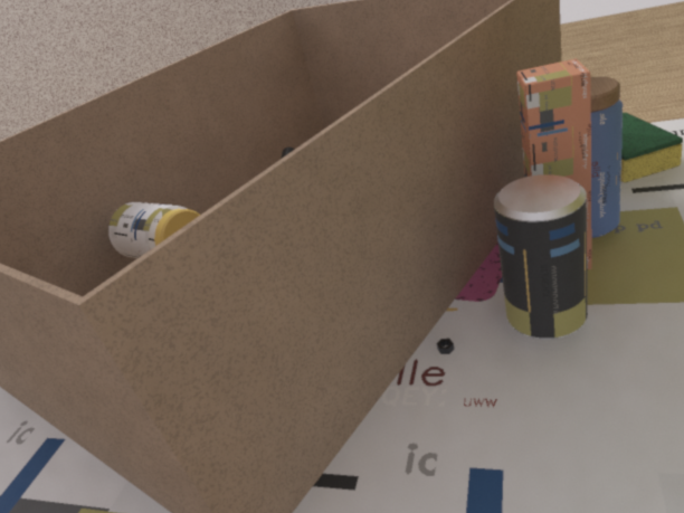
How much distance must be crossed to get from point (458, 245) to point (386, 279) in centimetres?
11.9

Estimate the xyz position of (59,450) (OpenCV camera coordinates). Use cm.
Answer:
(-24.9, 17.2, 48.9)

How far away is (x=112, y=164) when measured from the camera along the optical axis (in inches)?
25.73

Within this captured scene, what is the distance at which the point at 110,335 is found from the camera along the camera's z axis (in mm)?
252

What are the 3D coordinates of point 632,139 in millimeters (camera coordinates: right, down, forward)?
(333, -135, 631)

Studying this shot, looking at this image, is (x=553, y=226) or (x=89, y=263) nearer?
(x=553, y=226)

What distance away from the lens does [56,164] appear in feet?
1.983

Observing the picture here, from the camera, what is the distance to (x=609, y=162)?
0.504 m

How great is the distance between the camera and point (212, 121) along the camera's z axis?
0.755 meters

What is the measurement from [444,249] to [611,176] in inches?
6.92

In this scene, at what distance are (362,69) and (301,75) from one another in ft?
0.356

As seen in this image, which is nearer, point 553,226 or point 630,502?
point 630,502

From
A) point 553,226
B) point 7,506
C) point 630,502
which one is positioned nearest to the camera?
point 630,502

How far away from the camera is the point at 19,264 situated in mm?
591

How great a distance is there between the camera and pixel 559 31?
62.8cm

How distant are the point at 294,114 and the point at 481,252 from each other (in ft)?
1.451

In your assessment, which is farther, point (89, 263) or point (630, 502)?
point (89, 263)

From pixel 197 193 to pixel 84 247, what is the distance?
0.168m

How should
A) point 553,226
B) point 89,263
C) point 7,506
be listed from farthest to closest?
point 89,263, point 7,506, point 553,226

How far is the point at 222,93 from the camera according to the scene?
76.1 centimetres

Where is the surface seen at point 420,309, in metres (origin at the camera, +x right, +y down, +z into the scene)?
(0.068, 0.045, 0.476)

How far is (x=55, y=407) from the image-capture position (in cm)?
44.4

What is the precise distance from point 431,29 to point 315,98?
0.249 meters
